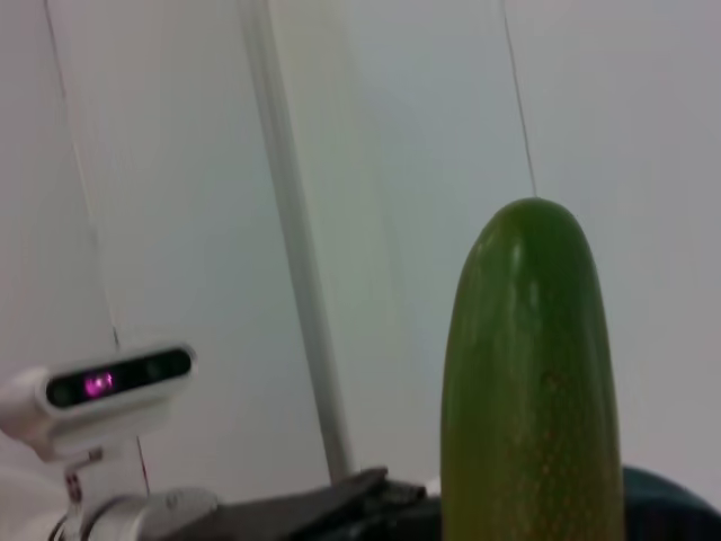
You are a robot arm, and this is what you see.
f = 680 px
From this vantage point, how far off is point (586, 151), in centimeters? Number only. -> 57.7
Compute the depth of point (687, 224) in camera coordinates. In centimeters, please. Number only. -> 49.8
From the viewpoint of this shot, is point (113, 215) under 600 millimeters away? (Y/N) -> N
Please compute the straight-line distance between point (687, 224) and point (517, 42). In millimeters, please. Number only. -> 238
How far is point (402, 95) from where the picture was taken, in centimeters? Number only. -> 84.1
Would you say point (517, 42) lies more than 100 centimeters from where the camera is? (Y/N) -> N
